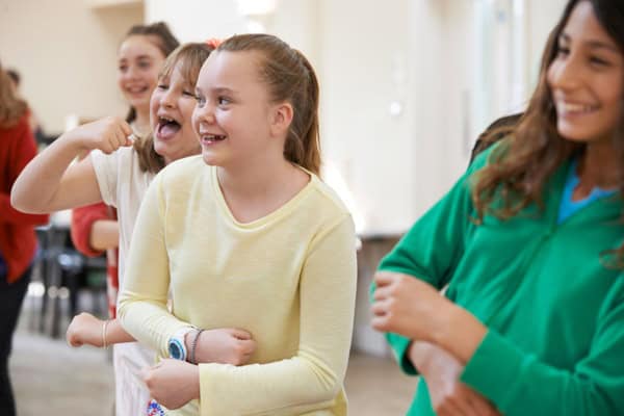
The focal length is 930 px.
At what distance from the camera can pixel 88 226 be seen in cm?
271

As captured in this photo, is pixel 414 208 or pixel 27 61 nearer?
pixel 414 208

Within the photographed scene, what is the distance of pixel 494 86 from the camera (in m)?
5.66

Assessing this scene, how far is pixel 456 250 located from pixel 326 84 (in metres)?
5.63

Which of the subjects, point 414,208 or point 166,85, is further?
point 414,208

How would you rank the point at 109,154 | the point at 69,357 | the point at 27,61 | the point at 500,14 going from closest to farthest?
the point at 109,154
the point at 500,14
the point at 69,357
the point at 27,61

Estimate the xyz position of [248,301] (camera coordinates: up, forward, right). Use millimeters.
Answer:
(-166, 1651, -114)

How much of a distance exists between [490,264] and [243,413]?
54 cm

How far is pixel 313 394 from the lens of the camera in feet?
5.36

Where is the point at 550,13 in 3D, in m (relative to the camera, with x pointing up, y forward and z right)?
(0.97, 4.64, 1.19)

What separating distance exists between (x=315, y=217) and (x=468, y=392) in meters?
0.51

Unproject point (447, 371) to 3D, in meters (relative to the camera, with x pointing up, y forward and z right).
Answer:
(-0.23, 1.30, 0.19)

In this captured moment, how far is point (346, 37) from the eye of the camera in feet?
22.0

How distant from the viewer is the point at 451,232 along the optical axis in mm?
1397

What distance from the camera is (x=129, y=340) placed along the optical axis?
2.00 m

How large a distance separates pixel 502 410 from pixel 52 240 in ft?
23.0

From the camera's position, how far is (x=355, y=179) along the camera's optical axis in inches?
265

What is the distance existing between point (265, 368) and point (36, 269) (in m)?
8.20

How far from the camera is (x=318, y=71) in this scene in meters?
6.96

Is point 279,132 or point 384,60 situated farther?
point 384,60

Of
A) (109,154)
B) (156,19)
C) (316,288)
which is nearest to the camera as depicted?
(316,288)

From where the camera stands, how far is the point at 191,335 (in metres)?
1.66

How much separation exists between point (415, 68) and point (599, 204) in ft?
16.2
